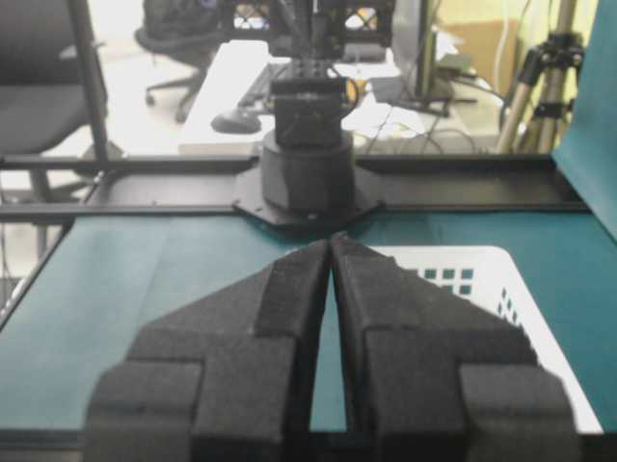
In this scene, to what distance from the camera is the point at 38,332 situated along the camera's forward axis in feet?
1.917

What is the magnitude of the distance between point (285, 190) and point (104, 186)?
27.7 cm

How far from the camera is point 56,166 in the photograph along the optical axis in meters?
0.909

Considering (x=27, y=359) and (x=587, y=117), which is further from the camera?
(x=587, y=117)

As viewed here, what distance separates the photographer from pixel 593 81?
2.603 ft

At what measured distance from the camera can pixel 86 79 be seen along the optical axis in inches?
33.57

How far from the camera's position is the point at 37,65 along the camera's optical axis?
1967 millimetres

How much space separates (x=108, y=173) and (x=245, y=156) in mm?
196

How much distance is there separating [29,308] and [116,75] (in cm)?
290.3

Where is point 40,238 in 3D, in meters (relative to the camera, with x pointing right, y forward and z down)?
(-0.325, 0.772, -0.002)

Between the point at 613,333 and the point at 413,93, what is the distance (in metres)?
0.818

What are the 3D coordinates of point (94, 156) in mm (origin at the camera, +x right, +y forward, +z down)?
(-302, 904, -121)

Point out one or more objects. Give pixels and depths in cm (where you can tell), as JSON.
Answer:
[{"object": "mouse", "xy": [235, 119], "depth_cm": 114.5}, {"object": "office chair", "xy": [43, 58], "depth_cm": 196.1}, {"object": "tripod", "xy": [541, 86]}, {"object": "desk", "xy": [228, 101], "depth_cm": 123.6}]

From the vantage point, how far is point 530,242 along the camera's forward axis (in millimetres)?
744

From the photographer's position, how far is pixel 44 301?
62.6 centimetres

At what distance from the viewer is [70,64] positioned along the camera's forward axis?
198.9cm

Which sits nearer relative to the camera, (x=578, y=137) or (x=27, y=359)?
(x=27, y=359)

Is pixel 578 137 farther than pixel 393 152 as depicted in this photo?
No
